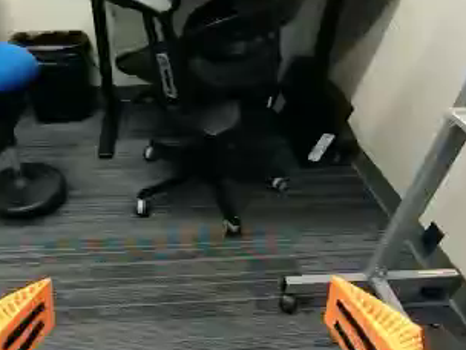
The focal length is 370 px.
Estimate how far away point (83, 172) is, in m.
1.65
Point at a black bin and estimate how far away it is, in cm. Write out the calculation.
Position in the image: (62, 79)
Endpoints: (51, 31), (60, 122)
Size in pixels = √((60 - 51)² + (122 - 31)²) = 91 px
Actual size ≈ 45.8 cm
Depth = focal length · actual size / size in pixels = 370 · 45.8 / 91 = 186.2 cm
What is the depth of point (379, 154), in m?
1.53
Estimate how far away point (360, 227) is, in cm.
140.1
